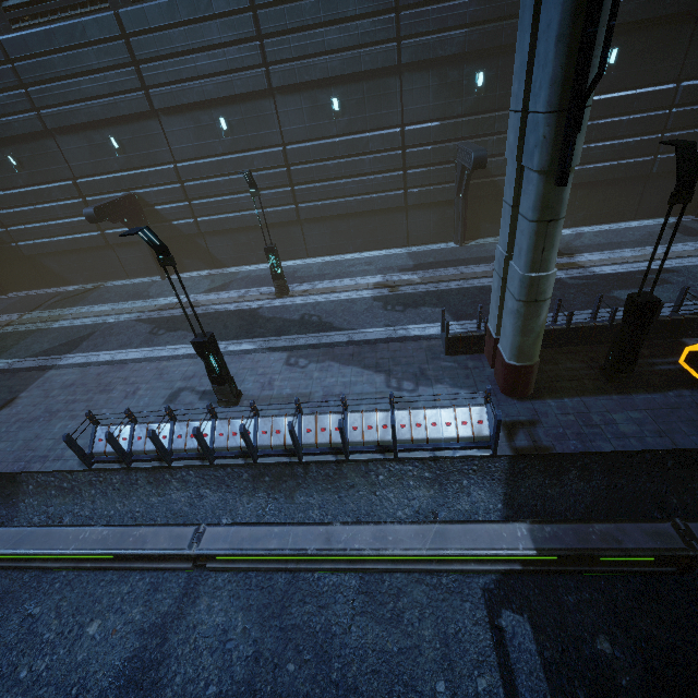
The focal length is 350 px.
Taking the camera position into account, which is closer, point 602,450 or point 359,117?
point 602,450

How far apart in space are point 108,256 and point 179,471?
61.8ft

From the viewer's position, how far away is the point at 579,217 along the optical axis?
18.9m

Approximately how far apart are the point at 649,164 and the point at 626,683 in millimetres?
21041

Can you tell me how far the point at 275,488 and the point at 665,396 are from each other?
1026cm

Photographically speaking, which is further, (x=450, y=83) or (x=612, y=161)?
(x=612, y=161)

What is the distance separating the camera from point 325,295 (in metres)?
16.7

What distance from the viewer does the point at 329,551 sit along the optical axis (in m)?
7.31

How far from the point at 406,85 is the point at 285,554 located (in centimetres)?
1906

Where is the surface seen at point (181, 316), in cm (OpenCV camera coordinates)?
(-809, -156, 1688)

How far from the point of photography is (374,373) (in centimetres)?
1130

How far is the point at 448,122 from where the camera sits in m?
16.6

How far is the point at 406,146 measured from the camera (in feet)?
57.4

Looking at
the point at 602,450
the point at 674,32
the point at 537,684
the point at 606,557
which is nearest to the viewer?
the point at 537,684

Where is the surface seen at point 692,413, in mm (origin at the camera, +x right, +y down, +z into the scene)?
(8239, 1559, 8383)

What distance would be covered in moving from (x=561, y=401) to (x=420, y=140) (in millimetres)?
14189

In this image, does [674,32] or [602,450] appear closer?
[602,450]

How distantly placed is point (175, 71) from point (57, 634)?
20916 millimetres

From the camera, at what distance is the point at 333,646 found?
6.60m

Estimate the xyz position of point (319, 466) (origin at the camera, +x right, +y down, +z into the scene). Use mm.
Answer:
(-761, 2974, 8852)

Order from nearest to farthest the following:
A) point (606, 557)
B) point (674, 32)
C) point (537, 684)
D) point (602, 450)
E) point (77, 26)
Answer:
1. point (537, 684)
2. point (606, 557)
3. point (602, 450)
4. point (674, 32)
5. point (77, 26)

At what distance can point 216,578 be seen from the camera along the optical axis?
311 inches

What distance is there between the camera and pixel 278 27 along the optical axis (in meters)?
15.1
